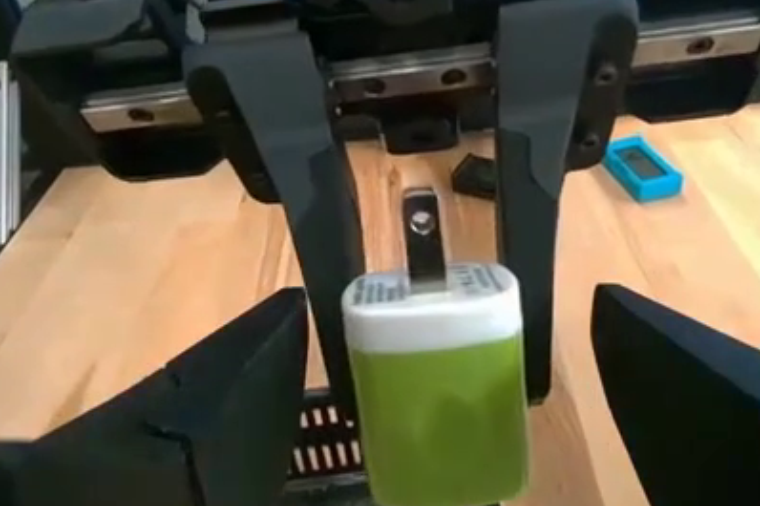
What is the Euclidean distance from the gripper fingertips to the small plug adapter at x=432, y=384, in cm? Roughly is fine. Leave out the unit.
2
